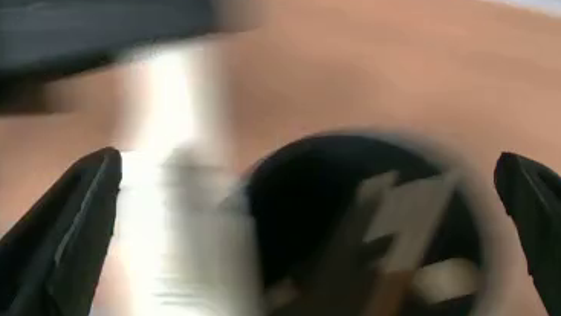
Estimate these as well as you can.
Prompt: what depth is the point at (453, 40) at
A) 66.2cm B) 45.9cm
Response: A

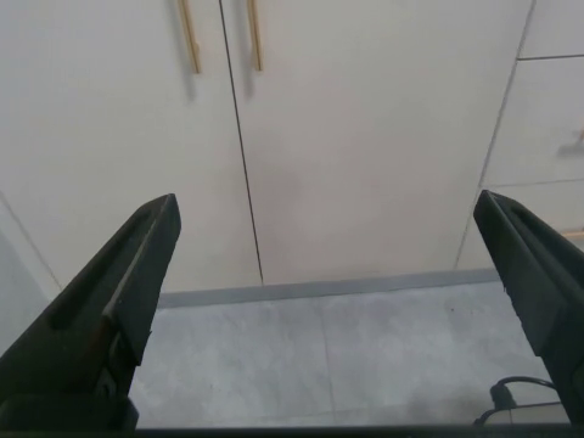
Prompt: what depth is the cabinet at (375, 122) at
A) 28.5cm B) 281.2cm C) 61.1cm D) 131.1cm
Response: C

